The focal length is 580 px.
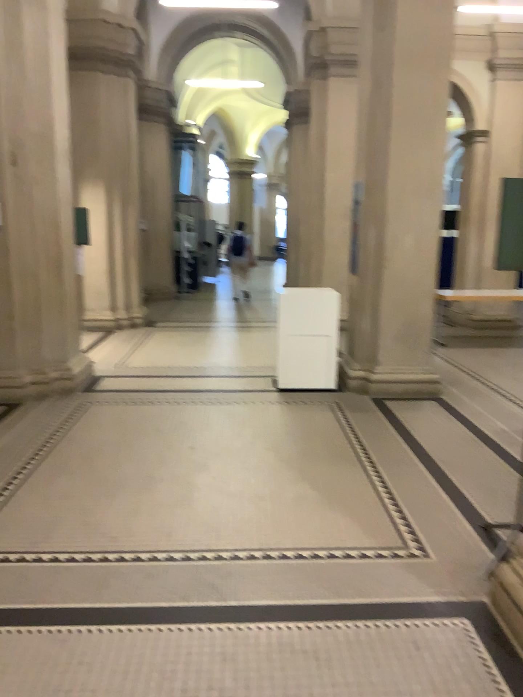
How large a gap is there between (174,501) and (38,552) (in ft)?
2.66

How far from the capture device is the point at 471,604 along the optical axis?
2.45 meters

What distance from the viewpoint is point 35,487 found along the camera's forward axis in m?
3.54

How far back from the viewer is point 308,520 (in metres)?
3.17

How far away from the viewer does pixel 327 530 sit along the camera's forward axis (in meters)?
3.06

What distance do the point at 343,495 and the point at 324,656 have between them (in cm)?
135

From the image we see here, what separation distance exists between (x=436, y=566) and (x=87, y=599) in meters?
1.59

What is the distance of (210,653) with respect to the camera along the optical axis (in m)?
2.17

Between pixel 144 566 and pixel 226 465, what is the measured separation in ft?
4.07

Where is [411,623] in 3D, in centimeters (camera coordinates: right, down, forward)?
(61, 114, 235)

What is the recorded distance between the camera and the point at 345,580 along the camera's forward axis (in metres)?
2.64

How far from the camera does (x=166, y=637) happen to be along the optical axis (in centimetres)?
226

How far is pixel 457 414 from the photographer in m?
4.95

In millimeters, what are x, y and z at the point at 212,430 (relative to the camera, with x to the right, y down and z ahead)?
(-378, 705, 4578)

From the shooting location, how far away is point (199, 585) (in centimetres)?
258

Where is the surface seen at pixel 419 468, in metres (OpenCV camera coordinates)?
(1.06, 0.85, 3.88)
